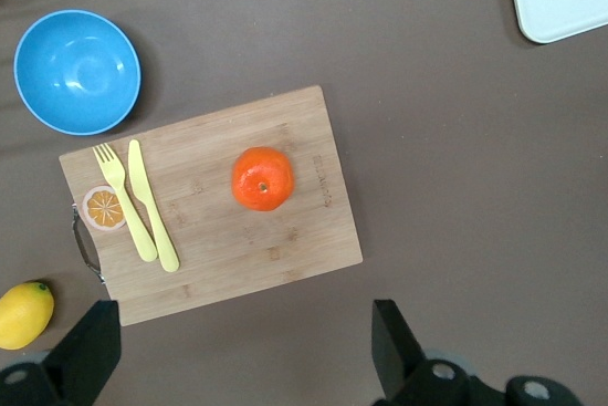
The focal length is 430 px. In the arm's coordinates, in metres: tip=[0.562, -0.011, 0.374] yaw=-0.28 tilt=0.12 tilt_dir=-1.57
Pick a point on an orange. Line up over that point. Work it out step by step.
Orange: at (262, 173)
Going straight down, the gripper lands at: (255, 138)
Error right in the picture ≈ 0.007 m
Error up in the picture ≈ -0.027 m
Picture right, in the arm's axes = (cos(yaw), sin(yaw)) = (cos(-0.28), sin(-0.28)) = (0.961, -0.276)
Picture up, in the arm's axes = (-sin(yaw), cos(yaw)) = (0.276, 0.961)
Move = error right × picture right + error up × picture up = 0.007 × (0.961, -0.276) + (-0.027) × (0.276, 0.961) = (-0.001, -0.028) m
New position = tip + move = (0.562, -0.011) + (-0.001, -0.028) = (0.561, -0.039) m
Distance to move = √((-0.001)² + (-0.028)²) = 0.028 m
Lined up to begin with (within 0.02 m)? 0.028 ≥ 0.02, so no
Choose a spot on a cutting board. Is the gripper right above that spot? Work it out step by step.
Cutting board: at (238, 250)
Going straight down, the gripper lands at: (255, 138)
Error right in the picture ≈ -0.027 m
Error up in the picture ≈ -0.143 m
Picture right, in the arm's axes = (cos(yaw), sin(yaw)) = (cos(-0.28), sin(-0.28)) = (0.961, -0.276)
Picture up, in the arm's axes = (-sin(yaw), cos(yaw)) = (0.276, 0.961)
Move = error right × picture right + error up × picture up = -0.027 × (0.961, -0.276) + (-0.143) × (0.276, 0.961) = (-0.065, -0.130) m
New position = tip + move = (0.562, -0.011) + (-0.065, -0.130) = (0.497, -0.141) m
Distance to move = √((-0.065)² + (-0.130)²) = 0.145 m
Lined up (within 0.02 m)? 0.145 ≥ 0.02, so no
